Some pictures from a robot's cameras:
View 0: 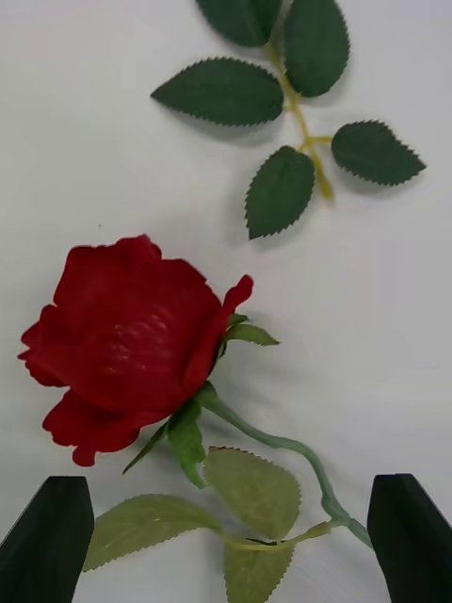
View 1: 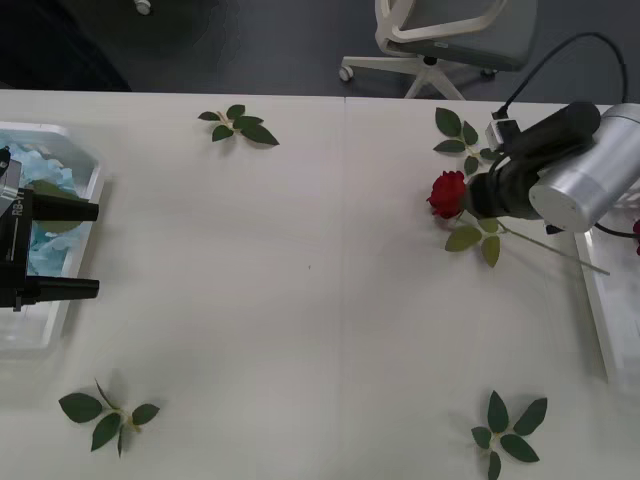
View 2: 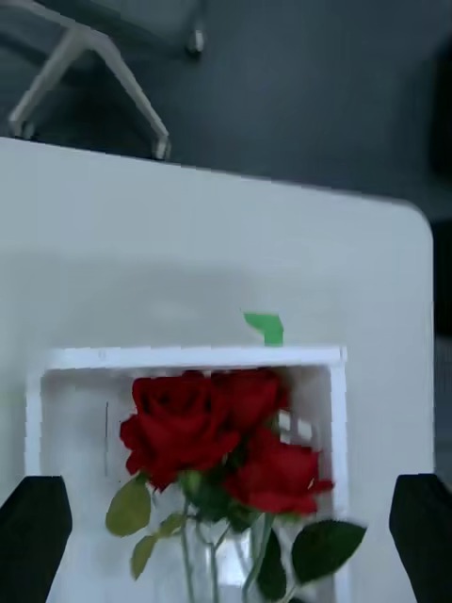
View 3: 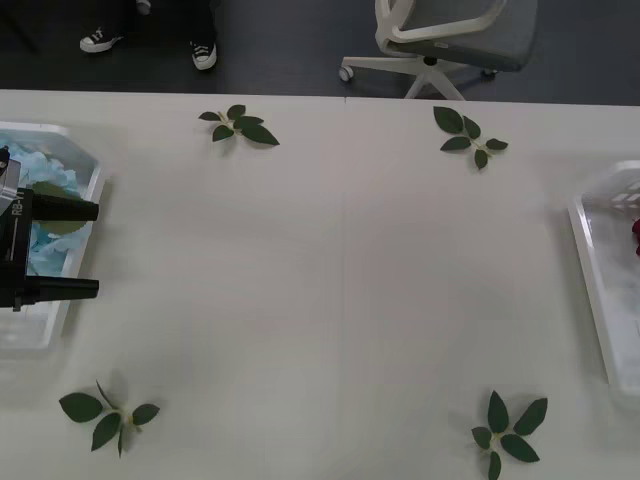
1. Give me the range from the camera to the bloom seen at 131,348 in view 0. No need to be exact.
0.11 m.
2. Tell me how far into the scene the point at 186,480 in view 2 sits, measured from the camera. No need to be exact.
0.33 m.
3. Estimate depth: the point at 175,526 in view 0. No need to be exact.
0.15 m.
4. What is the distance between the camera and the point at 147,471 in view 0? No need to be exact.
0.18 m.
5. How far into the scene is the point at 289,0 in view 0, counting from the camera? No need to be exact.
0.17 m.
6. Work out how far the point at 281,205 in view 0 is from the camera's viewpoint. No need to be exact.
0.16 m.
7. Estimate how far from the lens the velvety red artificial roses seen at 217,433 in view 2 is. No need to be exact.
0.30 m.
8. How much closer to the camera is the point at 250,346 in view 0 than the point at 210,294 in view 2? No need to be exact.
0.24 m.
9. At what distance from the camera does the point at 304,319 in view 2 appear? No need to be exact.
0.45 m.
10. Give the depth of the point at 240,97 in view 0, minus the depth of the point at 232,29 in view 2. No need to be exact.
-1.13 m.
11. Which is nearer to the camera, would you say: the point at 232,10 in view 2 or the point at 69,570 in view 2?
The point at 69,570 in view 2.
